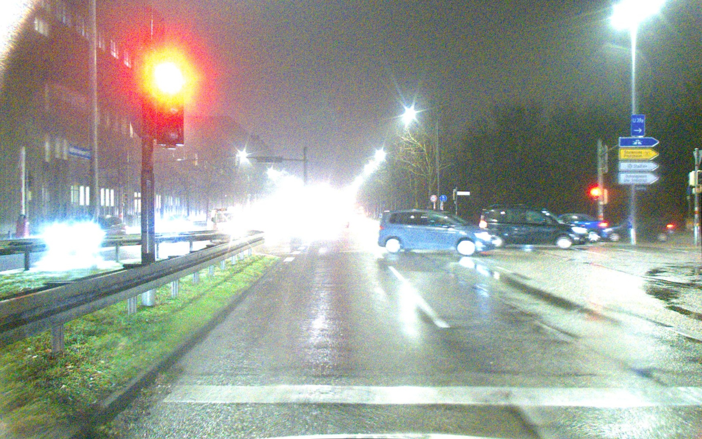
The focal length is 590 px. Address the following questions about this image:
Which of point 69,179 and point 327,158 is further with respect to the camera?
point 69,179

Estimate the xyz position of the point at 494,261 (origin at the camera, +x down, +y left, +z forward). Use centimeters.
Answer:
(141, -449, 1929)

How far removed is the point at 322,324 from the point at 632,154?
72.1 feet

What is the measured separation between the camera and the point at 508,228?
2488cm

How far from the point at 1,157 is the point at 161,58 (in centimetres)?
3995

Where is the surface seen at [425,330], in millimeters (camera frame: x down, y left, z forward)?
(1513, -949, 8158)

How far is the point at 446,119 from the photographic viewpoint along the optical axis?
185 ft

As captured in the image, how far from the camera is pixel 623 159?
2599 cm

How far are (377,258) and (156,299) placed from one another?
12467 millimetres

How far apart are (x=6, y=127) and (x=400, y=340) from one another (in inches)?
1724

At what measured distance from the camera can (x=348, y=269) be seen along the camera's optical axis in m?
16.2

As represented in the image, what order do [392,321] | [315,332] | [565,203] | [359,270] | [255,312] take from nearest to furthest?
1. [315,332]
2. [392,321]
3. [255,312]
4. [359,270]
5. [565,203]

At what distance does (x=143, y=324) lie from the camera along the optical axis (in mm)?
6963

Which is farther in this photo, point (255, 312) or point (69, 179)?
point (69, 179)

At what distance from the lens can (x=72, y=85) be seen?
52935 mm

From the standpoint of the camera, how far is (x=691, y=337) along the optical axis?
25.1ft

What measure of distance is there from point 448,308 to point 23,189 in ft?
115

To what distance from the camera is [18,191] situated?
36750 mm

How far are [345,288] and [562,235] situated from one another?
14.4 metres

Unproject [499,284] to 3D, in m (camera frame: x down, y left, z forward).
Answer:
(1.48, -3.22, 13.34)

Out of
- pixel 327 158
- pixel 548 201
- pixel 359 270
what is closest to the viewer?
pixel 359 270

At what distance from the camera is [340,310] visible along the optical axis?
31.9 feet
